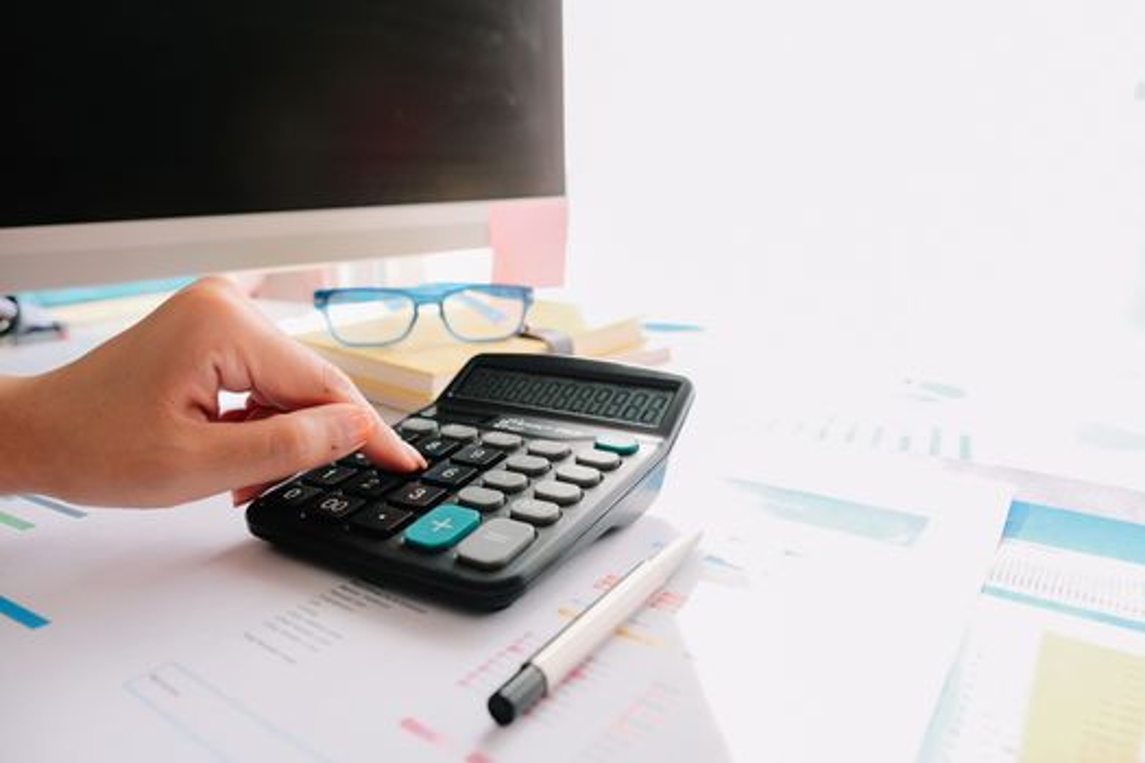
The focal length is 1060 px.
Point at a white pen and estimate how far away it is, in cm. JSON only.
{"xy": [587, 631], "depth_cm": 34.5}
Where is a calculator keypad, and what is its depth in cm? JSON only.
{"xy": [459, 491], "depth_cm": 41.9}
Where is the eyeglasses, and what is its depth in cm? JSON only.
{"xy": [406, 308], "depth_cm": 73.5}
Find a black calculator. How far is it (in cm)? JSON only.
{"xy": [491, 480], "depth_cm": 42.3}
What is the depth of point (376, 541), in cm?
39.3
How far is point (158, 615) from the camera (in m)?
0.374
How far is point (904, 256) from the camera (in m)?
0.921
